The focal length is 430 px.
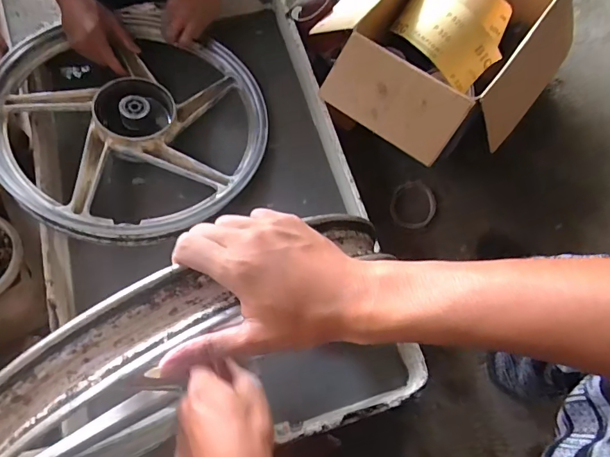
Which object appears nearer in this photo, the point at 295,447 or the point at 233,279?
the point at 233,279

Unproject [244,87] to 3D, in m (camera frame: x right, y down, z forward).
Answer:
(-0.115, -0.268, 0.813)

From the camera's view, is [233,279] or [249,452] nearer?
[233,279]

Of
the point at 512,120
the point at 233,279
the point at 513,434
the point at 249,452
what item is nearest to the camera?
the point at 233,279

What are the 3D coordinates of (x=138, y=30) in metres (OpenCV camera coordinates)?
(-0.314, -0.376, 0.814)

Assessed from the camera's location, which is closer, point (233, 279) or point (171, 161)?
point (233, 279)

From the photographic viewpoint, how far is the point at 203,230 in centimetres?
30.0

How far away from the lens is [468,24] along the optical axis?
68.1 centimetres

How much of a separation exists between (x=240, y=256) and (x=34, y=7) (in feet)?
3.524

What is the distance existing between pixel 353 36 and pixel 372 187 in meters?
0.262

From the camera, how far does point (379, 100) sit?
2.252 ft

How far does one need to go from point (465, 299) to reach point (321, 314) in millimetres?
86

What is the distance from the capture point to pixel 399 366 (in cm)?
65.1

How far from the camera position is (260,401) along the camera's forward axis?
0.358 m

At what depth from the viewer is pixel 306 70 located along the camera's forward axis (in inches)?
29.46

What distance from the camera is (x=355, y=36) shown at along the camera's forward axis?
684 mm

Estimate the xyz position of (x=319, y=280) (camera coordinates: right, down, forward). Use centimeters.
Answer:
(1.0, 3.3, 27.5)

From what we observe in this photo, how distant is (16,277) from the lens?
660 mm

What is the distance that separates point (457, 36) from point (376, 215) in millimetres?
330

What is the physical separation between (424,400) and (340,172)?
38.0 centimetres

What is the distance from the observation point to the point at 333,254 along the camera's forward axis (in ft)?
0.965

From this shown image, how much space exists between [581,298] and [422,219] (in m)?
0.573

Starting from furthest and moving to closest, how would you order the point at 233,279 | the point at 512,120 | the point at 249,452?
the point at 512,120 > the point at 249,452 > the point at 233,279
